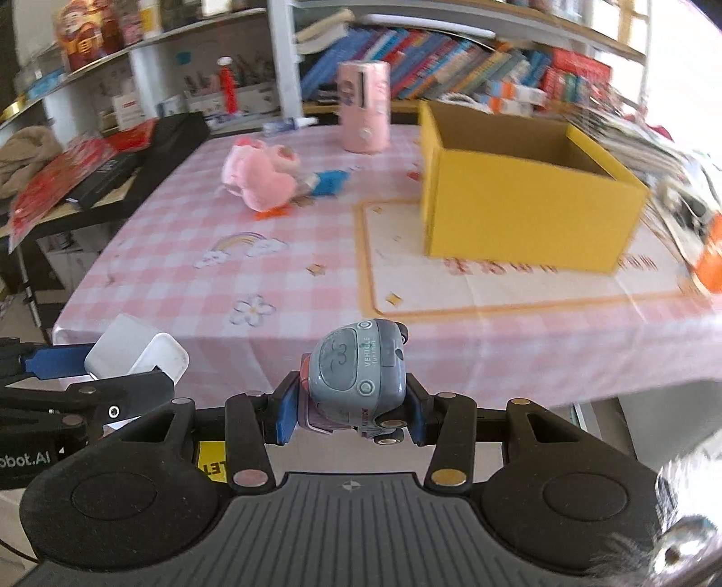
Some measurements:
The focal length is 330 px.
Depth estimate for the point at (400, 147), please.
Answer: Depth: 56.8 cm.
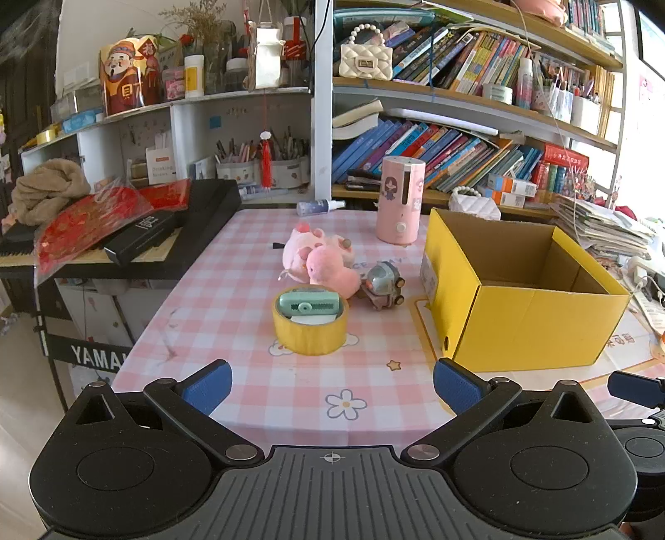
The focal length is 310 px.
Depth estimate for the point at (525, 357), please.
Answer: Depth: 30.6 cm.
